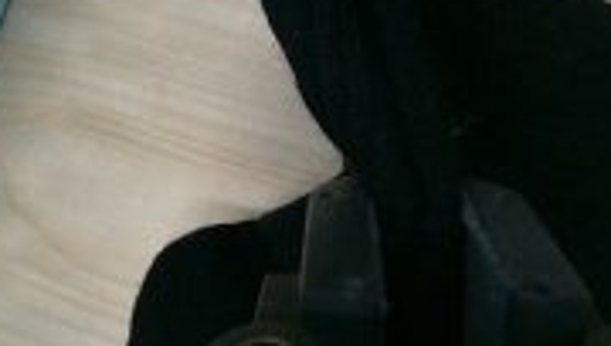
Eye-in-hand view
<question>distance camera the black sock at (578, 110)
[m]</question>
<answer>The black sock at (578, 110) sits about 0.132 metres away.</answer>
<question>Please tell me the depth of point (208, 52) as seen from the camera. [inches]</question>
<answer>Maybe 6.1 inches.</answer>
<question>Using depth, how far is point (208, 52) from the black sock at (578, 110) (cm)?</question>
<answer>I'd say 7.4 centimetres.</answer>
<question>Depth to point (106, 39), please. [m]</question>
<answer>Close to 0.158 metres.</answer>
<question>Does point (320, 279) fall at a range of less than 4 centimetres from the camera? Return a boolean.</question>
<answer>False</answer>
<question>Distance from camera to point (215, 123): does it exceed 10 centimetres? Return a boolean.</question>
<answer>True</answer>
